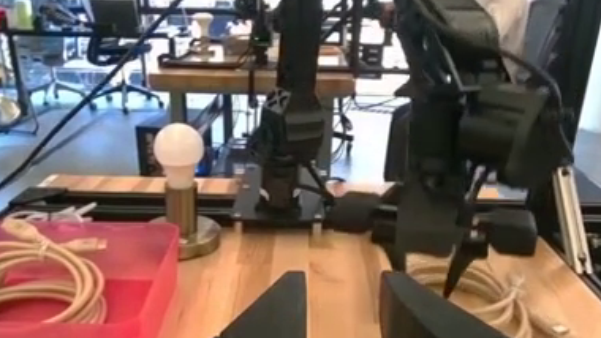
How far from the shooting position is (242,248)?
654mm

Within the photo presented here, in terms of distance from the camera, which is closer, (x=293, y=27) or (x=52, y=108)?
(x=293, y=27)

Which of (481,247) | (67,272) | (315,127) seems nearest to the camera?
(481,247)

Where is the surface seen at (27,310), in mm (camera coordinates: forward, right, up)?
(510, -279, -145)

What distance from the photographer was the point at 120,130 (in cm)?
405.4

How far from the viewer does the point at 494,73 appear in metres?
0.41

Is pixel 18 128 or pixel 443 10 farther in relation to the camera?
pixel 18 128

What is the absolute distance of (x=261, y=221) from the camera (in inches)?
27.51

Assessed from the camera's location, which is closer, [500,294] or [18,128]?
[500,294]

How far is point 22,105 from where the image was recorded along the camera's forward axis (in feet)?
13.20

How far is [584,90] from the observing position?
2.117ft

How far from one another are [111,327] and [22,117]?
4.19m

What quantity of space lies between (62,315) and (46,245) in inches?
4.26

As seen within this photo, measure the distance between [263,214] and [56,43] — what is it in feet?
13.30

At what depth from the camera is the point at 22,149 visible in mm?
3703

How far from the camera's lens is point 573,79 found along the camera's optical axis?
2.103 feet

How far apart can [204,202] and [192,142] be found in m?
0.16

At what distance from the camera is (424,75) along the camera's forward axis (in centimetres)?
42.1

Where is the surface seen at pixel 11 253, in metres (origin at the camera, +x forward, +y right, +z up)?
(0.522, -0.299, -0.088)

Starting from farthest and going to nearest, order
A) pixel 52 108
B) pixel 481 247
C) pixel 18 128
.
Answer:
pixel 52 108 > pixel 18 128 > pixel 481 247

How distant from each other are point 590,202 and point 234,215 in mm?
521

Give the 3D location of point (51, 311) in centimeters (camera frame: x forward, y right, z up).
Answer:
(50.9, -25.4, -14.6)

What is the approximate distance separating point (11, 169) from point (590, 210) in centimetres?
349.2
